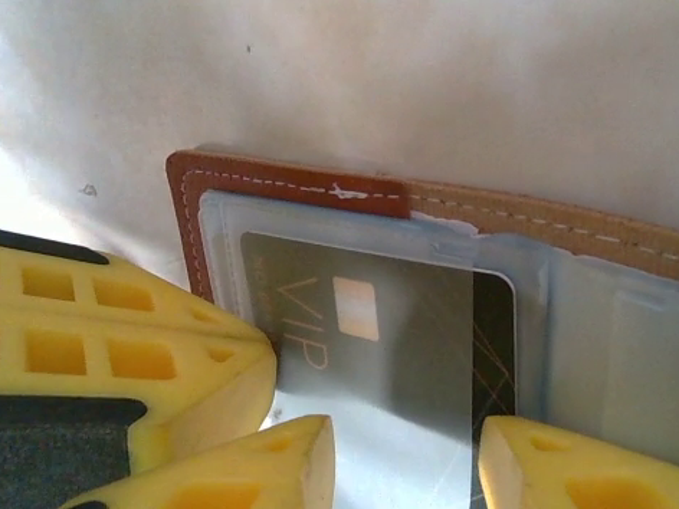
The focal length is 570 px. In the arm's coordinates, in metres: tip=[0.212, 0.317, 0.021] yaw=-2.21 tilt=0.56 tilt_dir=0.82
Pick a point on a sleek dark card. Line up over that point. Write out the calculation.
Sleek dark card: pixel (383, 337)
Going straight down, the gripper lands at: (431, 420)
Error right in the picture: about -0.010 m
Error up in the picture: about 0.014 m
Picture right, in the arm's axes = (cos(yaw), sin(yaw)) = (cos(-2.21), sin(-2.21)) = (-0.597, -0.803)
Picture up, in the arm's axes = (-sin(yaw), cos(yaw)) = (0.803, -0.597)
Move = error right * picture right + error up * picture up = -0.010 * (-0.597, -0.803) + 0.014 * (0.803, -0.597) = (0.017, 0.000) m
Goal = tip + move = (0.212, 0.317) + (0.017, 0.000) = (0.229, 0.317) m
Distance to move = sqrt(0.017^2 + 0.000^2) = 0.017 m
Lined up before the move (within 0.02 m)? 0.017 < 0.02, so yes
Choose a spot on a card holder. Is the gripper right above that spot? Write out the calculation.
Card holder: pixel (288, 179)
Going straight down, the gripper lands at: (431, 420)
Error right in the picture: about -0.031 m
Error up in the picture: about 0.038 m
Picture right, in the arm's axes = (cos(yaw), sin(yaw)) = (cos(-2.21), sin(-2.21)) = (-0.597, -0.803)
Picture up, in the arm's axes = (-sin(yaw), cos(yaw)) = (0.803, -0.597)
Move = error right * picture right + error up * picture up = -0.031 * (-0.597, -0.803) + 0.038 * (0.803, -0.597) = (0.049, 0.002) m
Goal = tip + move = (0.212, 0.317) + (0.049, 0.002) = (0.261, 0.319) m
Distance to move = sqrt(0.049^2 + 0.002^2) = 0.049 m
Lined up (within 0.02 m)? 0.049 >= 0.02, so no
